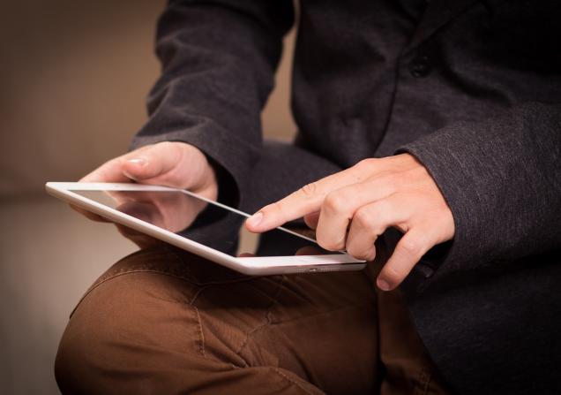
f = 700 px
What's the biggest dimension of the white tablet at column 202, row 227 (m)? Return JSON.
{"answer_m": 0.255}
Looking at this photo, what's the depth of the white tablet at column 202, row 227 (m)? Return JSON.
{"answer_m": 0.549}
